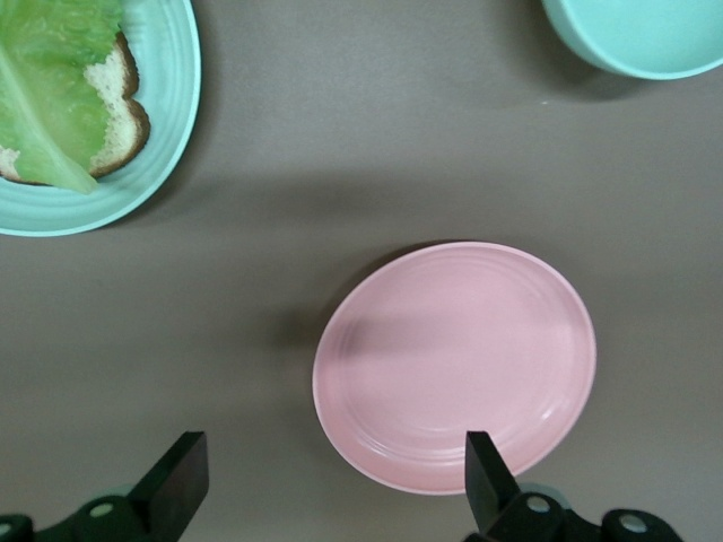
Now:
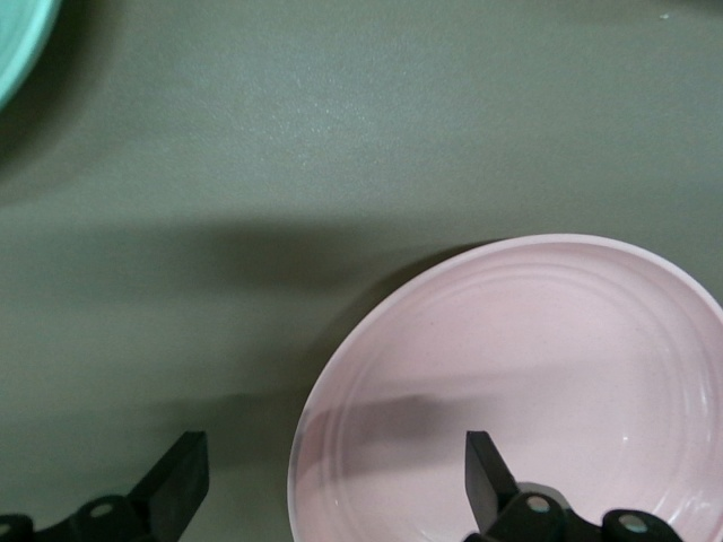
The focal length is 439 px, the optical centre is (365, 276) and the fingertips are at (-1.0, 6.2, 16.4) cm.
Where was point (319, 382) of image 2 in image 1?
[341, 306]
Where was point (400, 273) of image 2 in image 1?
[390, 254]
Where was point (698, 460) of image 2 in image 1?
[567, 377]
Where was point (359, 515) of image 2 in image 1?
[352, 390]
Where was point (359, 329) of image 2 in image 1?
[369, 279]
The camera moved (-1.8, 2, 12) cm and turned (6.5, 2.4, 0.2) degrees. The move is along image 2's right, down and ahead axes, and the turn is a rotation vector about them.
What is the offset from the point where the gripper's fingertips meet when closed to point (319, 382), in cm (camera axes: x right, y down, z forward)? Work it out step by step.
In image 1: (341, 306)
Lens distortion: too large to triangulate
Depth by eye ≈ 15.8 cm
Right of the camera = (x - centre x) * depth / focal length = (319 - 365) * 15.8 / 439 = -1.7 cm
Down from the camera = (y - centre y) * depth / focal length = (382 - 276) * 15.8 / 439 = 3.8 cm
From the fingertips = (right, down, depth) - fingertips = (-1.7, 3.8, 15.8) - (-1.0, 6.2, 16.4) = (-0.7, -2.4, -0.6) cm
Between the fingers? no
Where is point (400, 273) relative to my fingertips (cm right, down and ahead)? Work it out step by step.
In image 1: (390, 254)
Lens distortion: small
Corrected for the turn = (390, 254) rotated by (-6.5, -2.4, -0.2) degrees = (372, 304)
Shift in y = 304 - 273 = 31 px
Pixels from centre = 304 - 276 = 28 px
Depth = (focal length * move down - pixels from centre * move ahead) / shift = (439 * 2 - 28 * 12) / 31 = (878 - 336) / 31 = 542 / 31 = 17.5 cm
Right of the camera = (x - centre x) * depth / focal length = (400 - 365) * 17.5 / 439 = 1.4 cm
Down from the camera = (y - centre y) * depth / focal length = (273 - 276) * 17.5 / 439 = -0.1 cm
From the fingertips = (right, down, depth) - fingertips = (1.4, -0.1, 17.5) - (-1.0, 6.2, 16.4) = (2.4, -6.3, 1.1) cm
Between the fingers? no
